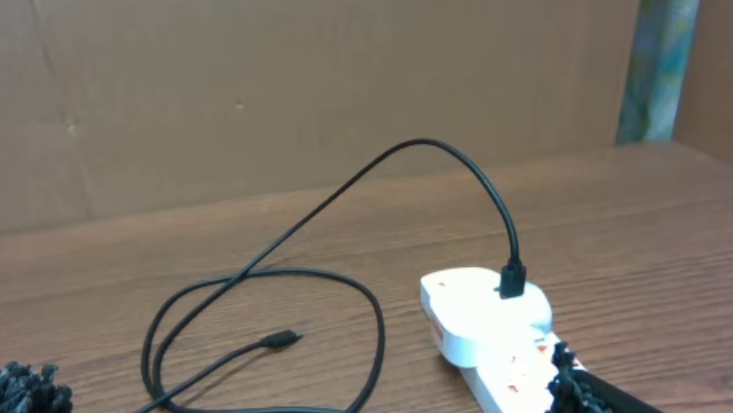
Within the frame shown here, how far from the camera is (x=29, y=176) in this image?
1.840ft

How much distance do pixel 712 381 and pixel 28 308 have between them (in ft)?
1.711

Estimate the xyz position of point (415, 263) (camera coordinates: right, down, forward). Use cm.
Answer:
(4.2, 5.1, 47.4)

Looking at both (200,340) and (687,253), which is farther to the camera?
(687,253)

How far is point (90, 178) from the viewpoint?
22.73 inches

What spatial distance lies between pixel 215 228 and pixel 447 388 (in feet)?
1.048

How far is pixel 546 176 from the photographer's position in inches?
24.70

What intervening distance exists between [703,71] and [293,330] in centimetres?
57.8

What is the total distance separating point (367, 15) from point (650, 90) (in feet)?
1.231

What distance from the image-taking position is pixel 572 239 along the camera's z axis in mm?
498

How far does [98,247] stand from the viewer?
52.7cm

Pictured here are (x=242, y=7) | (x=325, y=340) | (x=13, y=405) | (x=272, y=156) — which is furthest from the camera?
(x=272, y=156)

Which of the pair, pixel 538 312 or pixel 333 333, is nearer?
pixel 538 312

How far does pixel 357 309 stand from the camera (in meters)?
0.417

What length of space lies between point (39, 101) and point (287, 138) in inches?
11.00

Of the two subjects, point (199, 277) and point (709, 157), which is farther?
point (709, 157)

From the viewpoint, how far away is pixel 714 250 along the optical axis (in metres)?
0.474

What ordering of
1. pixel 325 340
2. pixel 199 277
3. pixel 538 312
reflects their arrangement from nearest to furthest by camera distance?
pixel 538 312 → pixel 325 340 → pixel 199 277

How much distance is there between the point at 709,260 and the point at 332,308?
314 millimetres

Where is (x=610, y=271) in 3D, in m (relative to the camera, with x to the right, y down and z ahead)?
(0.198, 0.053, 0.451)

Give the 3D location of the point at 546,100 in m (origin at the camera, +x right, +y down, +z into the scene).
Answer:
(0.217, -0.130, 0.662)

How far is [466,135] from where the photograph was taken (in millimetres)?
658

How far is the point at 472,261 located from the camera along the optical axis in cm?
47.1
